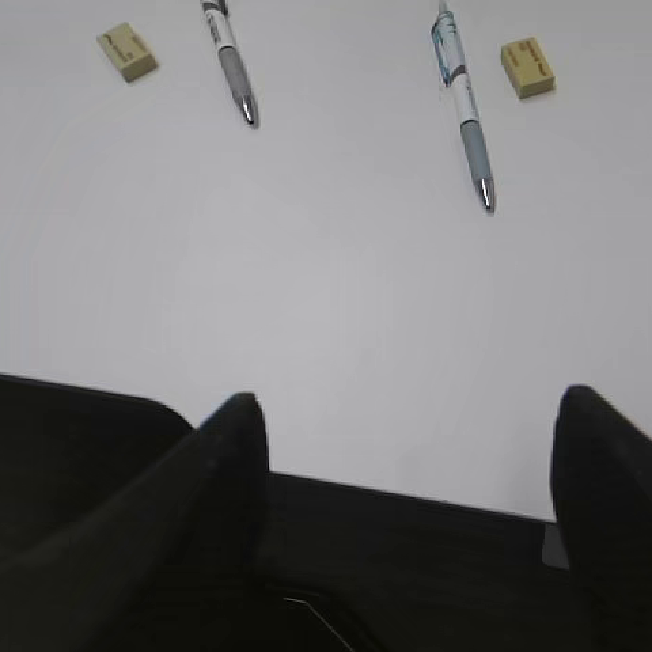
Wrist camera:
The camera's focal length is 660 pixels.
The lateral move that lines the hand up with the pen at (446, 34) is 2.6 centimetres to the right.
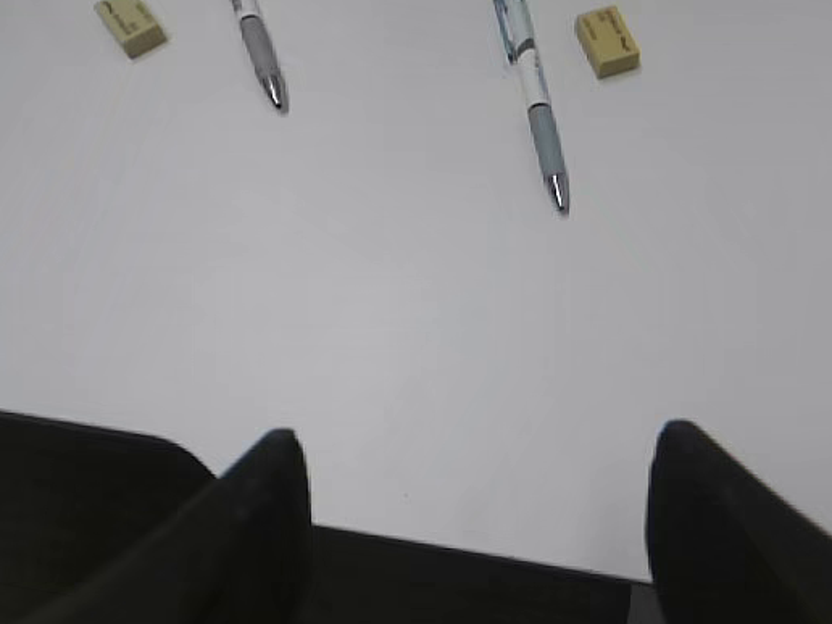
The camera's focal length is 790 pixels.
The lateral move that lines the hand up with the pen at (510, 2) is 2.1 centimetres to the right.
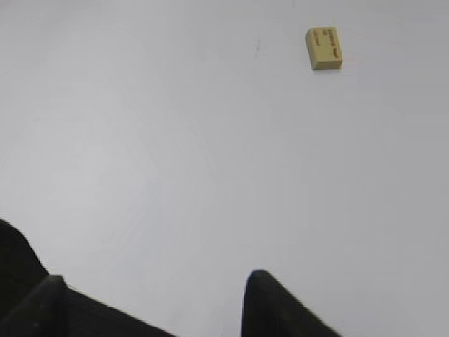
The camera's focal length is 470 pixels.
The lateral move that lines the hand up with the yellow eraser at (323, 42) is 13.3 centimetres to the right.
